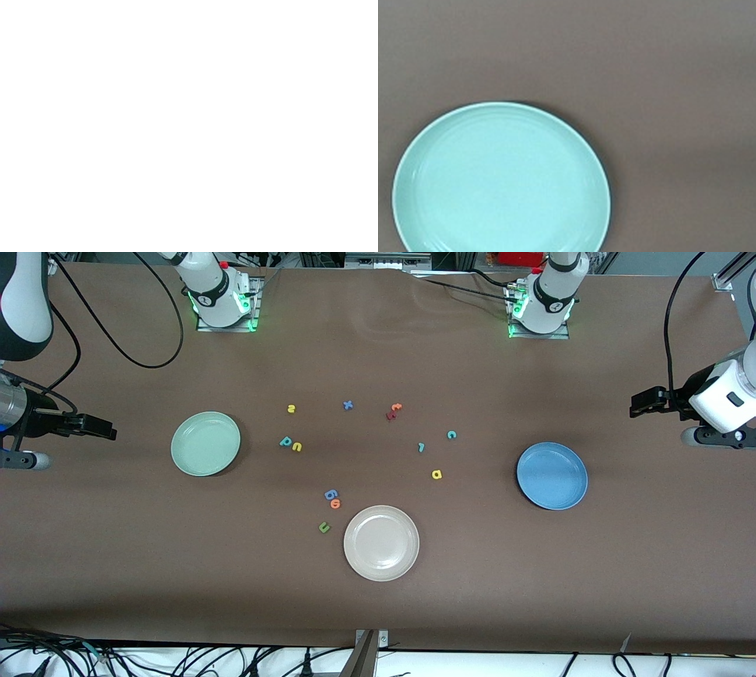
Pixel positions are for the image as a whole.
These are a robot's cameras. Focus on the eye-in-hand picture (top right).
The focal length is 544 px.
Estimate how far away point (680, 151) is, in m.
0.500
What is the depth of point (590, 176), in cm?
49.6
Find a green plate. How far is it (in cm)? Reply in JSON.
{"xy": [500, 202], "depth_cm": 51.5}
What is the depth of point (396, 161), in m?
0.509
